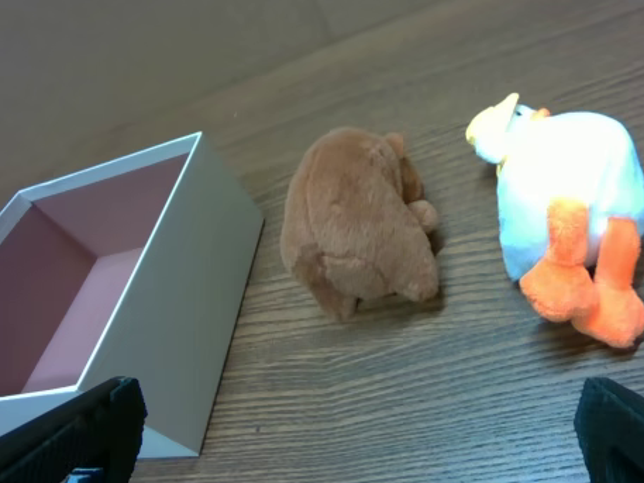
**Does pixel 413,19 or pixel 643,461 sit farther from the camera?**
Pixel 413,19

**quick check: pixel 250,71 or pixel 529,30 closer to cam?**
Pixel 529,30

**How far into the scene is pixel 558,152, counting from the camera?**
8 inches

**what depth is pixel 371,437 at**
9 inches

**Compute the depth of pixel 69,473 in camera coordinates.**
3 inches

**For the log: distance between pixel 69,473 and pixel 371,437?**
7 inches

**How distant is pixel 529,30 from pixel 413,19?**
6 inches

